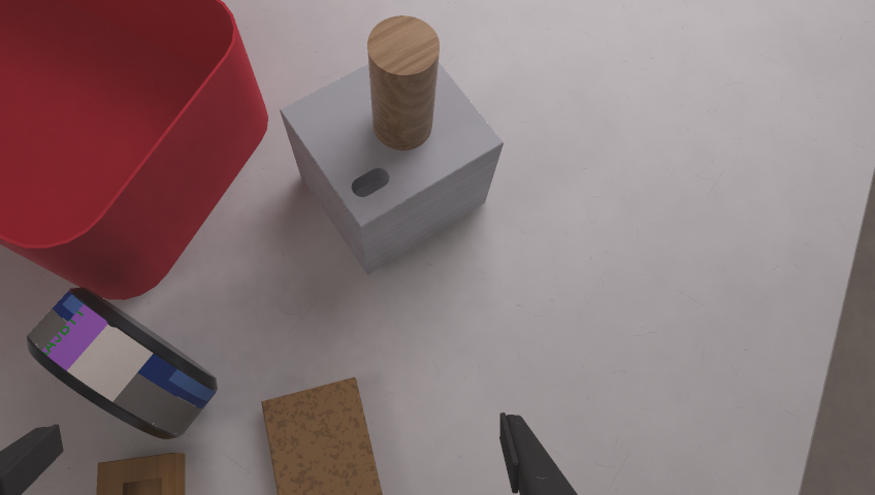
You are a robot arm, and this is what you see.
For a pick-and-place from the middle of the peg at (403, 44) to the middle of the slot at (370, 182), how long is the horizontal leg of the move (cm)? 3.7
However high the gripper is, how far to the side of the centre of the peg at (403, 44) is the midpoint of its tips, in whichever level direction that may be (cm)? 16.5
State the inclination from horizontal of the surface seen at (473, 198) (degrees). 90
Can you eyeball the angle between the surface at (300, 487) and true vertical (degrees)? 90
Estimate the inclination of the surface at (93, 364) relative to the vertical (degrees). 79
